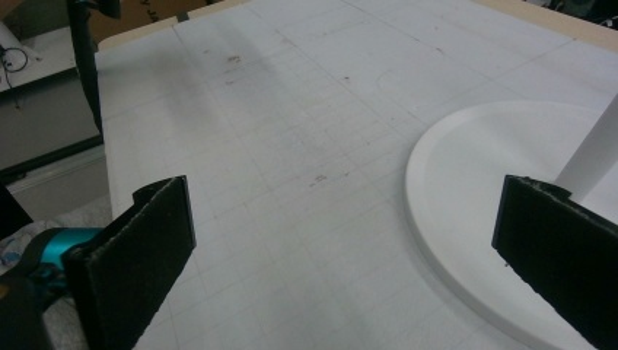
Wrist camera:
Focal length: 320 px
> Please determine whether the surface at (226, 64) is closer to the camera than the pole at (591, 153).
no
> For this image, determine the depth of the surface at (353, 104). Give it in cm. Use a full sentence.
Looking through the camera, the surface at (353, 104) is about 31.9 cm away.
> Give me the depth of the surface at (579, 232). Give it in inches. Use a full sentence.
Looking through the camera, the surface at (579, 232) is about 2.6 in away.
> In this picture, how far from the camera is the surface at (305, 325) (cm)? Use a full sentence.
The surface at (305, 325) sits 18.5 cm from the camera.
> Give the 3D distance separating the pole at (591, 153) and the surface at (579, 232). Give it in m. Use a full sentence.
The 3D distance between the pole at (591, 153) and the surface at (579, 232) comes to 0.157 m.
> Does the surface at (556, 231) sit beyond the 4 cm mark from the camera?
yes
